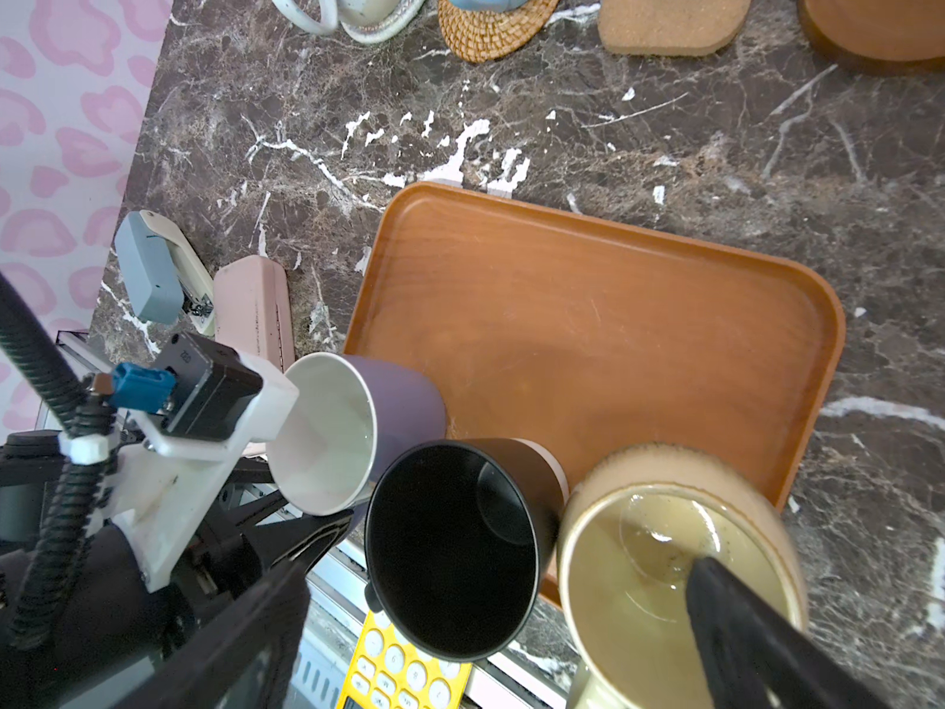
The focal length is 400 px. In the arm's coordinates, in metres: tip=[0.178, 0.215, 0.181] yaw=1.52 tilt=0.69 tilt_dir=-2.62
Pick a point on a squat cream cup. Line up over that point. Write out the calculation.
Squat cream cup: at (636, 491)
Where the gripper would land: (575, 495)
Error right in the picture: about 0.027 m
Error up in the picture: about 0.006 m
Picture right, in the arm's axes = (cos(yaw), sin(yaw)) = (cos(1.52), sin(1.52)) = (0.051, 0.999)
Picture up, in the arm's axes = (-sin(yaw), cos(yaw)) = (-0.999, 0.051)
Move = error right * picture right + error up * picture up = 0.027 * (0.051, 0.999) + 0.006 * (-0.999, 0.051) = (-0.005, 0.027) m
Goal = tip + move = (0.178, 0.215) + (-0.005, 0.027) = (0.173, 0.242) m
Length of the move = sqrt((-0.005)^2 + 0.027^2) = 0.027 m
Already lined up (within 0.02 m)? 0.027 >= 0.02, so no
